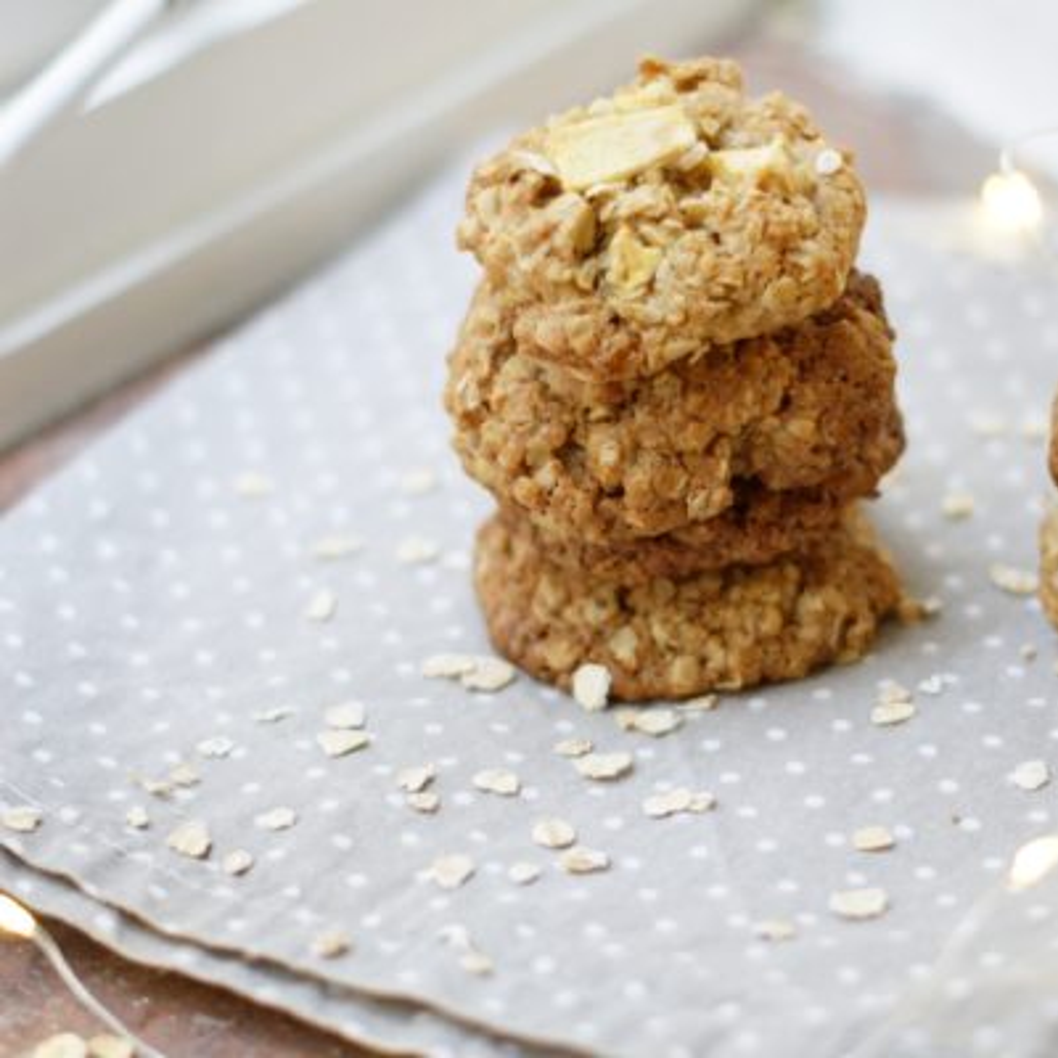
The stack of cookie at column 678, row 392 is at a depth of 51 cm.
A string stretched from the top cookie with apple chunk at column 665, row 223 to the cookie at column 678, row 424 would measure 3 cm.
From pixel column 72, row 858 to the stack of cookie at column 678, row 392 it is 12 cm.
